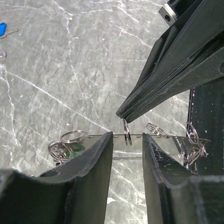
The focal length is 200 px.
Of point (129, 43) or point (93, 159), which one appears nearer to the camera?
point (93, 159)

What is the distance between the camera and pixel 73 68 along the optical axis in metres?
0.463

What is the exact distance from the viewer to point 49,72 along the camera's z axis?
469mm

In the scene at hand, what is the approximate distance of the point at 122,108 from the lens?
15.0 centimetres

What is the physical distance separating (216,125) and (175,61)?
0.903ft

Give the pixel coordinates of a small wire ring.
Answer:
[126,133]

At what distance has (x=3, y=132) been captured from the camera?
419 mm

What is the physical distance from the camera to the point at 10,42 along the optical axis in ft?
1.753

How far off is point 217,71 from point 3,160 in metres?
0.399

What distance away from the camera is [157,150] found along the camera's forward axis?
0.344ft

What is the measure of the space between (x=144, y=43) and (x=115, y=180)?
30.9 cm

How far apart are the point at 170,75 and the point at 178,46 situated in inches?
0.72

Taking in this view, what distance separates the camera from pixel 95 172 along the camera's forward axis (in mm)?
87

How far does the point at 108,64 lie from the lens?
45.1 cm

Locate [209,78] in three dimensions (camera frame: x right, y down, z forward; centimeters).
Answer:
(6.0, -2.1, 11.8)

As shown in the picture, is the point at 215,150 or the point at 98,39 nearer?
the point at 215,150

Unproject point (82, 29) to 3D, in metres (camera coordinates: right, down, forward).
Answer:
(-0.072, -0.207, 0.516)

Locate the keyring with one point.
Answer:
(162, 132)

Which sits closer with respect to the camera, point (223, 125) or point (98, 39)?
point (223, 125)
